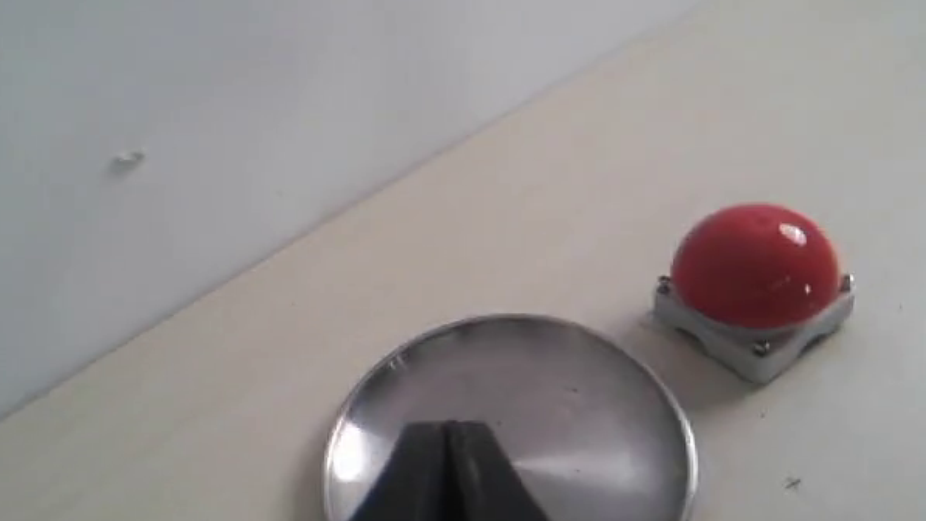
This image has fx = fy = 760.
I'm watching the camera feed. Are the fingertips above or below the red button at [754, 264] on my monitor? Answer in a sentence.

The fingertips appear below the red button at [754, 264] in the photo.

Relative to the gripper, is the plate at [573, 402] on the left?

Nope

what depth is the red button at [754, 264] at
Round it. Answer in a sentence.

The distance from the camera to the red button at [754, 264] is 42 centimeters.

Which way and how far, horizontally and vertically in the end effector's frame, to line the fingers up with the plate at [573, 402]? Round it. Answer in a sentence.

To line the gripper up with the plate at [573, 402] in its own frame, it should move 7 centimeters right and 15 centimeters down.

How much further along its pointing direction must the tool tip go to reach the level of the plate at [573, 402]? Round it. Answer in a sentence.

The plate at [573, 402] lies ahead of the gripper tips, along the gripper axis, by 29 centimeters.

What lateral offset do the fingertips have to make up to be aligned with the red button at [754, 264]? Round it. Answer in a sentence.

To line the gripper up with the red button at [754, 264], it needs to move 17 centimeters right.

